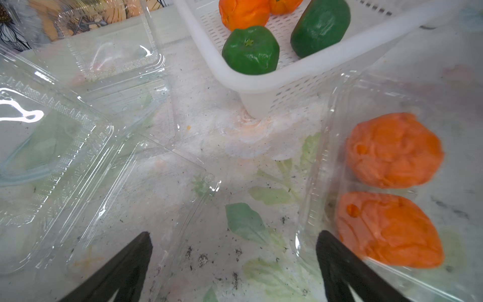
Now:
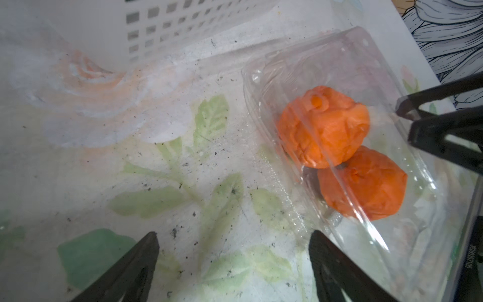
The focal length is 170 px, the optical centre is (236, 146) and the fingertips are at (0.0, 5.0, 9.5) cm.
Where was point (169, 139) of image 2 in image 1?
[284, 158]
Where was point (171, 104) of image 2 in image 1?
[286, 137]
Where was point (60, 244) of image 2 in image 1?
[226, 204]
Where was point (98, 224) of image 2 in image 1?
[243, 200]
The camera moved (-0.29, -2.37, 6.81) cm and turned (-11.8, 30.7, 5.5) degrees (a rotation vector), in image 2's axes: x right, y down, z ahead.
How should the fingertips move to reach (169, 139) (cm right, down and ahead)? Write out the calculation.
In image 1: (284, 158)
Lens distortion: small
Without the rotation = (284, 158) rotated by (11.8, -30.7, -5.5) degrees = (190, 122)
Parallax in x = 190 - 169 = 21 px
Pixels from centre = 190 - 236 = -46 px
Depth = (focal length × move right - pixels from centre × move ahead) / parallax = (170 × (-0.29) - (-46) × 6.81) / 21 = (-49.3 - (-313.26)) / 21 = 263.96 / 21 = 12.6 cm
Right of the camera = (x - centre x) × depth / focal length = (169 - 236) × 12.6 / 170 = -5.0 cm
Down from the camera = (y - centre y) × depth / focal length = (139 - 146) × 12.6 / 170 = -0.5 cm
From the fingertips = (right, down, depth) - fingertips = (-5.0, -0.5, 12.6) - (0.0, 5.0, 9.5) = (-5.0, -5.5, 3.1) cm
If I closed now, would that point be between the fingertips? no
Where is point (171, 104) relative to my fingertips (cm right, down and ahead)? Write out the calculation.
In image 1: (286, 137)
Lens distortion: small
Without the rotation = (286, 137) rotated by (11.8, -30.7, -5.5) degrees = (190, 100)
Parallax in x = 190 - 171 = 19 px
Pixels from centre = 190 - 236 = -46 px
Depth = (focal length × move right - pixels from centre × move ahead) / parallax = (170 × (-0.29) - (-46) × 6.81) / 19 = (-49.3 - (-313.26)) / 19 = 263.96 / 19 = 13.9 cm
Right of the camera ≈ -5.3 cm
Down from the camera ≈ -3.2 cm
From the fingertips = (right, down, depth) - fingertips = (-5.3, -3.2, 13.9) - (0.0, 5.0, 9.5) = (-5.3, -8.2, 4.4) cm
If I closed now, would that point be between the fingertips? no
